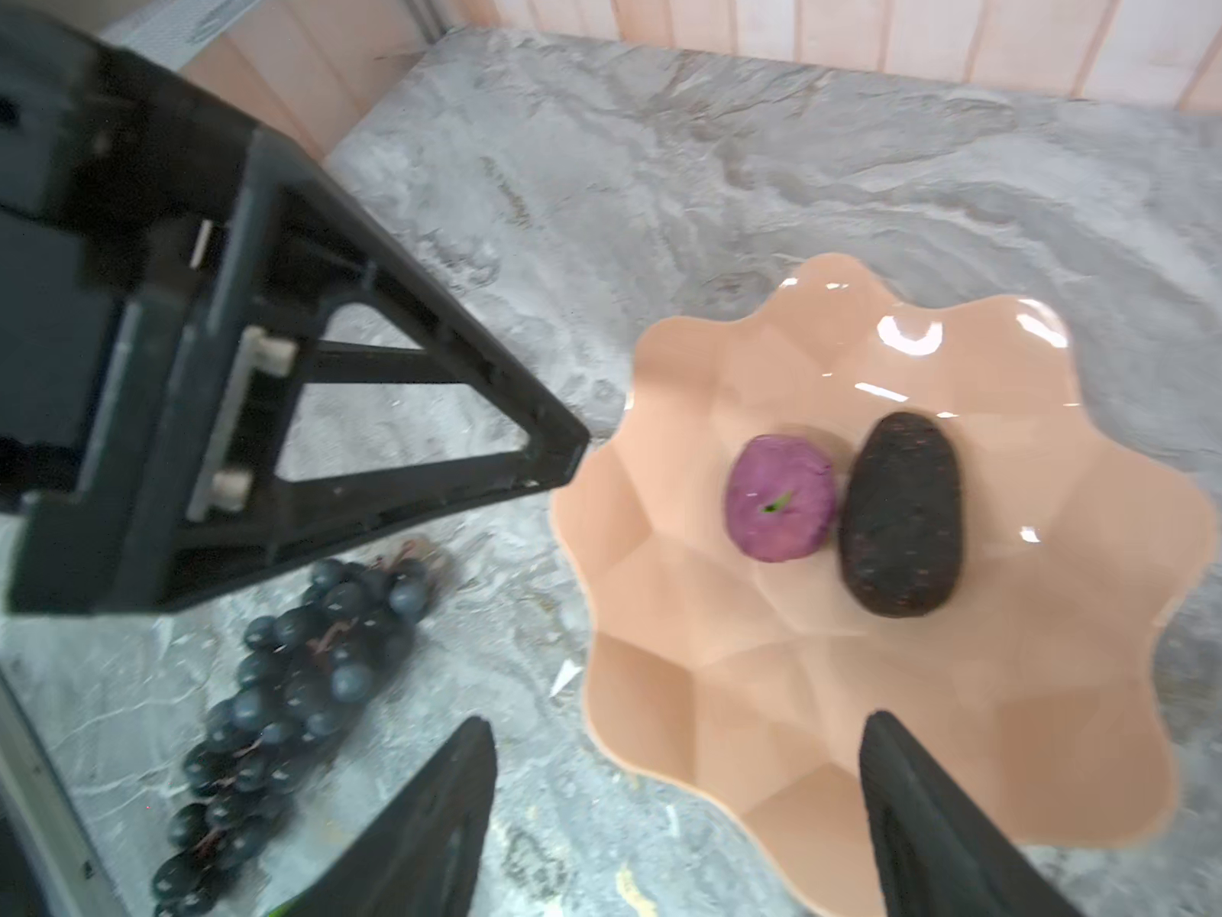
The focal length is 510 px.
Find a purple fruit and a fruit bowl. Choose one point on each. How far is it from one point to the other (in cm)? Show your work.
Purple fruit: at (782, 479), depth ≈ 23.0 cm
Fruit bowl: at (741, 670), depth ≈ 23.9 cm
Gap across the image ≈ 8.5 cm
Depth gap = 23.9 − 23.0 = 0.9 cm
Straight-line distance = √(gap across the image² + depth gap²) = √(8.5² + 0.9²) = 8.5 cm
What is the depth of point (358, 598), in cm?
27.1
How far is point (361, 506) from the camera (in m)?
0.10
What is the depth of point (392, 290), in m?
0.08
